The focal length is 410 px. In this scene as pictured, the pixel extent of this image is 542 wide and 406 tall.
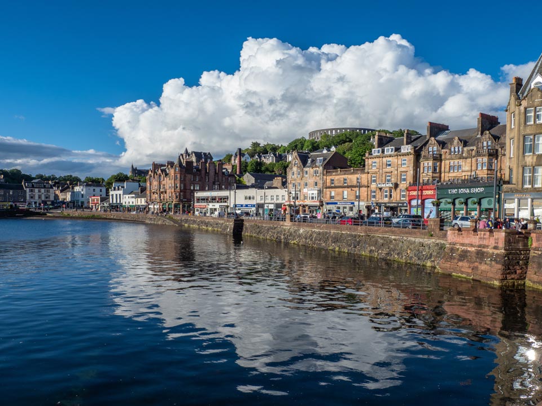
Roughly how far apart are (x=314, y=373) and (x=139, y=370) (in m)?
5.29

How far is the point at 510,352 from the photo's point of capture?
14770mm

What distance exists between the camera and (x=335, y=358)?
44.9 ft

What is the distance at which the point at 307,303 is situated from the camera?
21169 millimetres

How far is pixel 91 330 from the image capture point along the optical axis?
1608 centimetres

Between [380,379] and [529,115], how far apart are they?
3675 centimetres

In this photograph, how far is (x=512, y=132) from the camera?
41.9m

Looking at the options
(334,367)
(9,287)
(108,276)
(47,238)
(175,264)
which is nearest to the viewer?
(334,367)

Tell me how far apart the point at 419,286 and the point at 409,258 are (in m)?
10.1

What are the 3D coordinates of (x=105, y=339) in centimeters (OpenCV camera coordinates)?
(-605, 500, 1501)

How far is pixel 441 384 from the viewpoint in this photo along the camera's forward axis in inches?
474

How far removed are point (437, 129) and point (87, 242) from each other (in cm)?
5811

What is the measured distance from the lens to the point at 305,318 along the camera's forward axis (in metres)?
18.3

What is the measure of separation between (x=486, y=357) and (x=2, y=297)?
2242 cm

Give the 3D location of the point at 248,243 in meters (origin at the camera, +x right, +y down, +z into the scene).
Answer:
(-3.02, 5.54, 55.76)

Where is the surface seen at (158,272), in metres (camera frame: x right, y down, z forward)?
(-8.25, 5.13, 30.30)

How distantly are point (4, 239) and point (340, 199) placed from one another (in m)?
54.6

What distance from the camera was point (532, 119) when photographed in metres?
38.7

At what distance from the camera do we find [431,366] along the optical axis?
13301mm

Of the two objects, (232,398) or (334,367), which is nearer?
(232,398)

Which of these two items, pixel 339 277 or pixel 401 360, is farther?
pixel 339 277

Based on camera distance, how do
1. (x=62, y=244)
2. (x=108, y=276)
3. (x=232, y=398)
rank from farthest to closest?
(x=62, y=244)
(x=108, y=276)
(x=232, y=398)
